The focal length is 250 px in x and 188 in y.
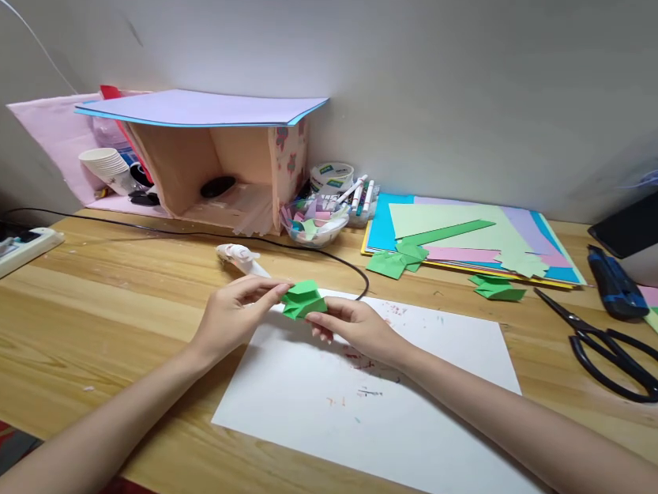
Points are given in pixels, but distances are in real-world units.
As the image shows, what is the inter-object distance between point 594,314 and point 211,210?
0.64m

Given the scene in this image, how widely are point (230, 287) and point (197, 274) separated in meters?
0.16

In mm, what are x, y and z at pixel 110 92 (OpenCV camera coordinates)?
(-402, -378, 395)

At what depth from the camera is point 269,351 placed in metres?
0.30

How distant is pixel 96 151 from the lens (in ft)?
1.43

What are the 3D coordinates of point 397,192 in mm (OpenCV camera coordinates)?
(141, -153, 537)

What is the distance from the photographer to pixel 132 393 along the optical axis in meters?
0.21

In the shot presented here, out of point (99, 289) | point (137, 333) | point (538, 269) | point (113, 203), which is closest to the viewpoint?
point (137, 333)

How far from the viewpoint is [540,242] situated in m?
0.47

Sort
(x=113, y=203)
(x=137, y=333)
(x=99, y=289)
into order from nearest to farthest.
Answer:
(x=137, y=333) < (x=99, y=289) < (x=113, y=203)

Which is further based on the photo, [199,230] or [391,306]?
[199,230]

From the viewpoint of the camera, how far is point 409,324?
13.62 inches

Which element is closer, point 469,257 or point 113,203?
point 469,257

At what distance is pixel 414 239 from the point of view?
1.448 feet

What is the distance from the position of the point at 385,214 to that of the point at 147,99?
0.46 m

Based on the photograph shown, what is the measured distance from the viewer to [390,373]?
11.81 inches

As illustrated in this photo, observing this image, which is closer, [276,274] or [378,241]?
[276,274]

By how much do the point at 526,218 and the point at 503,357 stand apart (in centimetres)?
34.5

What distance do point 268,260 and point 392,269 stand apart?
0.20 meters

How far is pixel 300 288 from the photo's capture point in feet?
0.95

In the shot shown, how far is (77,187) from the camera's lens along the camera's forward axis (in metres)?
0.45

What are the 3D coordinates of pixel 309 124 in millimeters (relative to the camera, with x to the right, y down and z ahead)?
(-36, -290, 427)

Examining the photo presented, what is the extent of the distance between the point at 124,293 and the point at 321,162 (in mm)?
464
